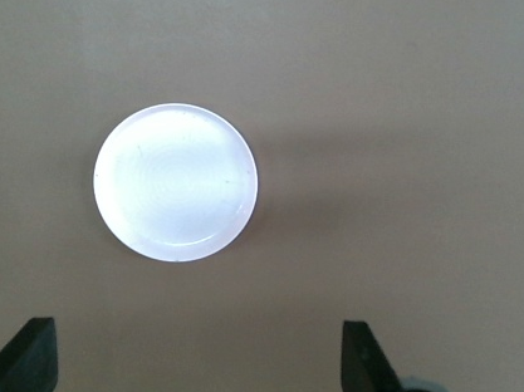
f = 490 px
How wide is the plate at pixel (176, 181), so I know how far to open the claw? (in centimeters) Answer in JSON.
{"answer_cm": 18.5}
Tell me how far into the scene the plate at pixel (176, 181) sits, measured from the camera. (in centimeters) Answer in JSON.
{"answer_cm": 56.7}
